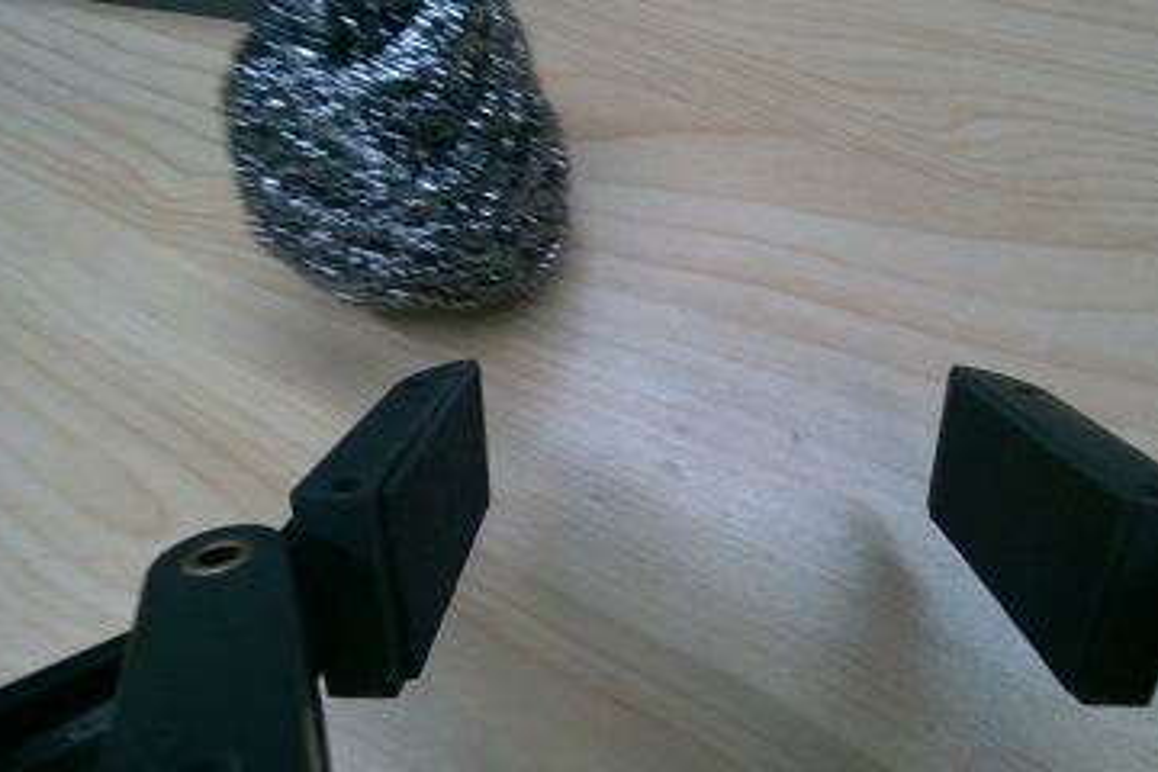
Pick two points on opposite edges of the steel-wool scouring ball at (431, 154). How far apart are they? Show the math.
Real size ≈ 5.4 cm
Edge pixels: (233, 154), (564, 154)
Size in pixels = 564 − 233 = 331 px
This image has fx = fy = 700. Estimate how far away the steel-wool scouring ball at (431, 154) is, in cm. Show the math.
Depth = focal length × real size ÷ size in pixels = 700 × 5.4 ÷ 331 = 11.4 cm
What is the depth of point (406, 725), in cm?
10.7
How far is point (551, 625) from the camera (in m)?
0.114
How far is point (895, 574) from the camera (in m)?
0.116
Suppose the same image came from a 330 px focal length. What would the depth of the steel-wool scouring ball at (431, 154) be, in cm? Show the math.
Depth = focal length × real size ÷ size in pixels = 330 × 5.4 ÷ 331 = 5.4 cm
